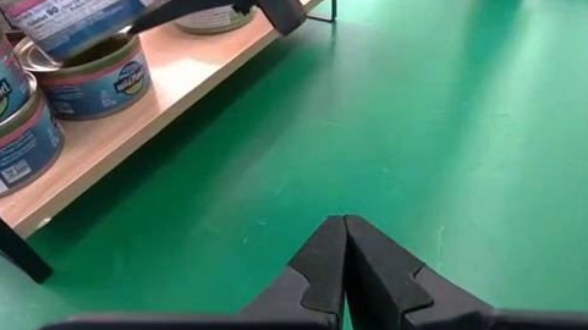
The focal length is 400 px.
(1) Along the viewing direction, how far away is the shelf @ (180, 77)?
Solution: Approximately 324 mm.
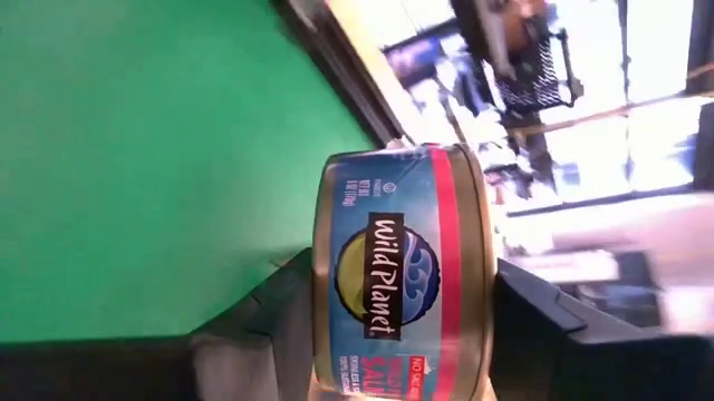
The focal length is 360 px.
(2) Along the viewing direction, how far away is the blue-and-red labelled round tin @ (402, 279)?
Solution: Approximately 82 mm.
